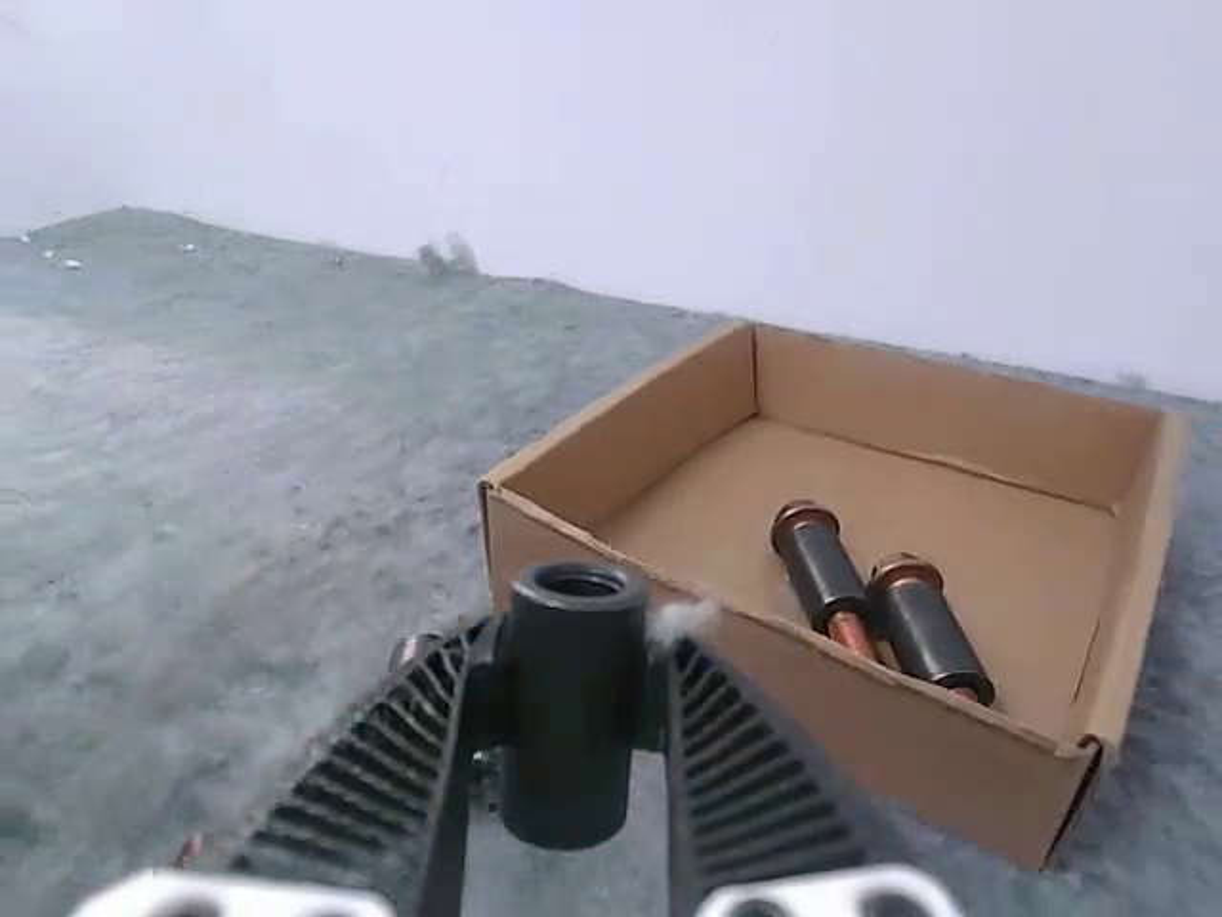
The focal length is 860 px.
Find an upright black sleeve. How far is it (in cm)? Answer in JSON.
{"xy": [569, 694], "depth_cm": 10.7}
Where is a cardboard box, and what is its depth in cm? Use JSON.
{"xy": [631, 449], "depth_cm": 27.5}
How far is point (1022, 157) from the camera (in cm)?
35.7
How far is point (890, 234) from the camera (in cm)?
39.4
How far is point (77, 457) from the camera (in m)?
0.321
